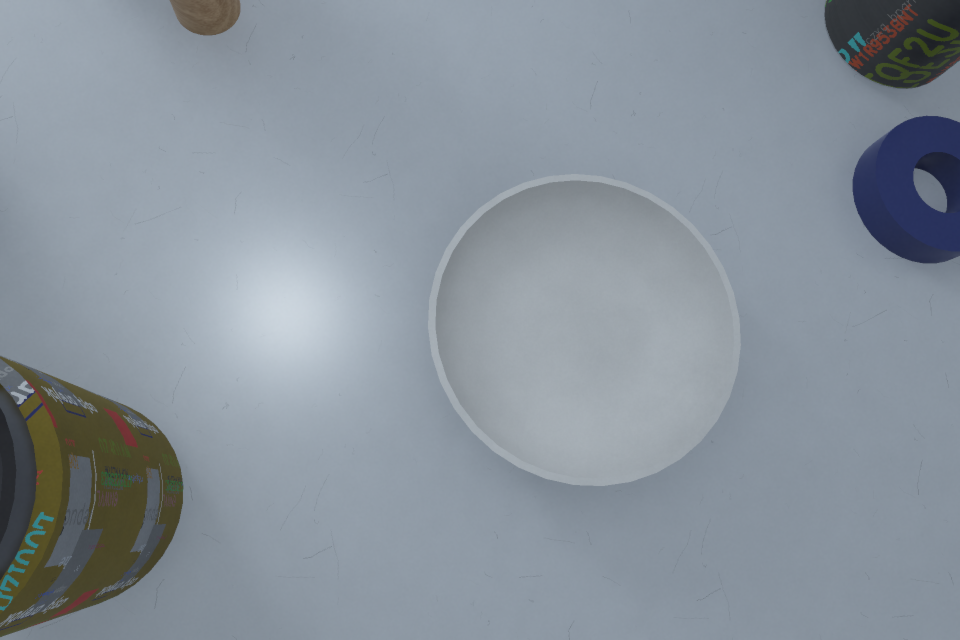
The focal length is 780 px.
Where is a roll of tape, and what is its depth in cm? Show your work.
Position in the image: (898, 197)
Edge pixels: (906, 120), (906, 258)
Size in the image = 258 - 120 = 138 px
Actual size ≈ 6.8 cm
Depth = focal length * actual size / size in the image = 780 * 6.8 / 138 = 38.4 cm
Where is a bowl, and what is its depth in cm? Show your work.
Position in the image: (584, 330)
Edge pixels: (471, 216), (697, 443)
Size in the image = sqrt((697 - 471)^2 + (443 - 216)^2) = 320 px
Actual size ≈ 13.3 cm
Depth = focal length * actual size / size in the image = 780 * 13.3 / 320 = 32.4 cm
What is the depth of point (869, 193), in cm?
37.7
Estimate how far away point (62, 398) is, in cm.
21.7
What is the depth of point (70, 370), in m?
0.32
